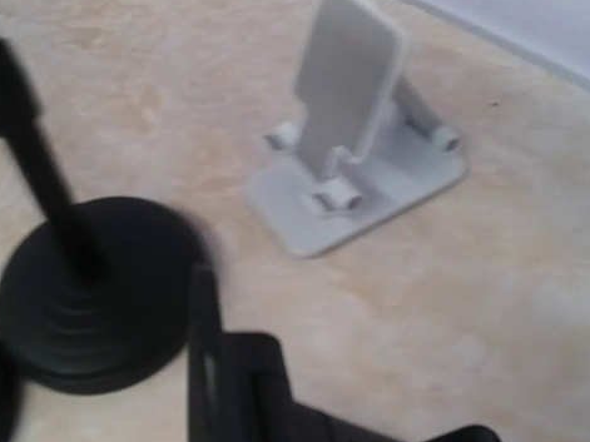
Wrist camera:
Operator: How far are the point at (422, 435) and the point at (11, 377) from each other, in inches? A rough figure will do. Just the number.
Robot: 7
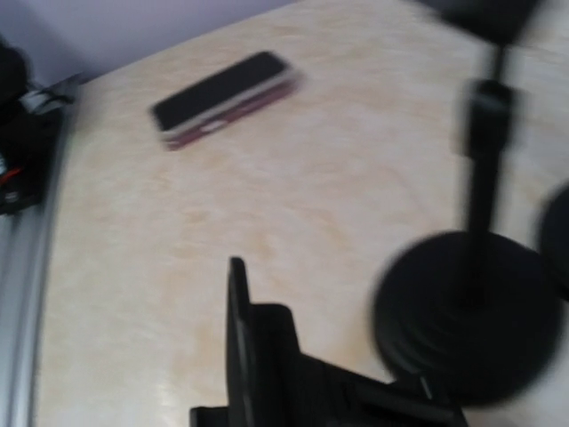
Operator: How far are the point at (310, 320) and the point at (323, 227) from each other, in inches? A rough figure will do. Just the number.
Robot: 3
